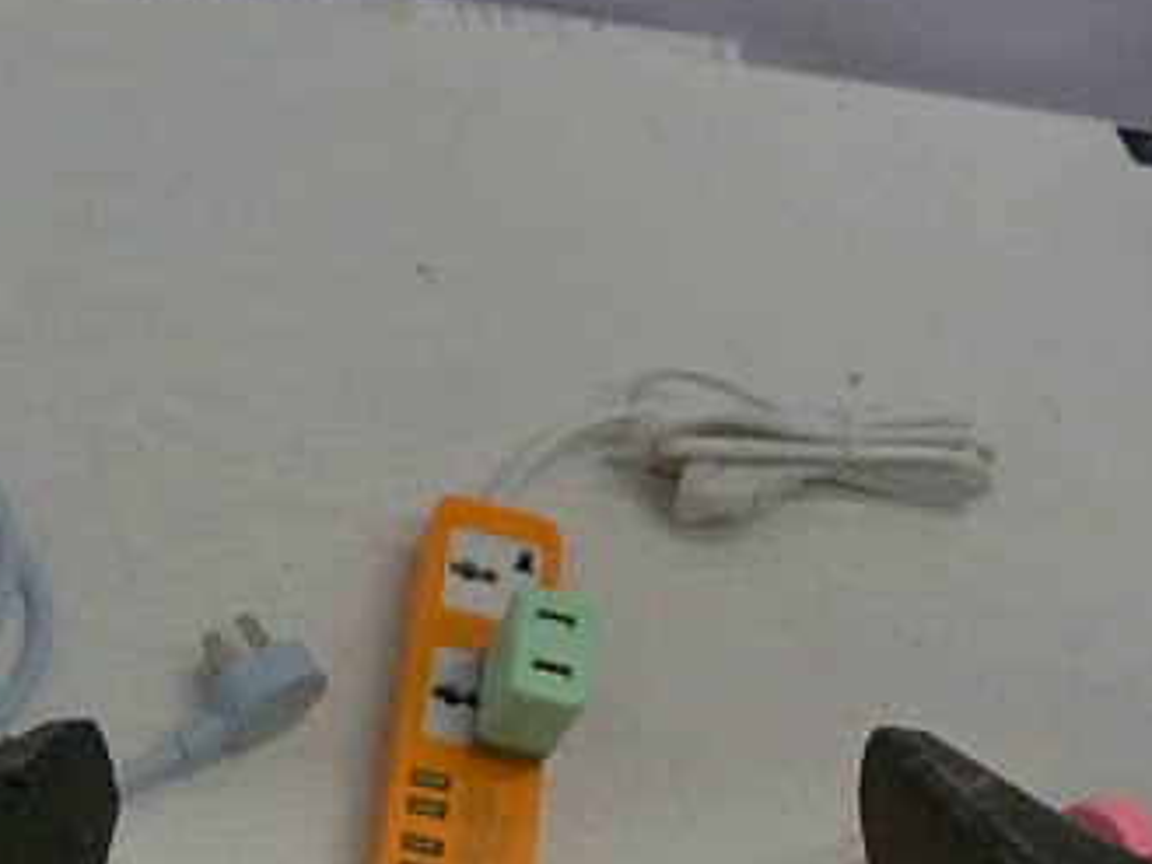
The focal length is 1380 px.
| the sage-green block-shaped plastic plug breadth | 1.3in |
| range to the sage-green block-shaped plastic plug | 16.2in |
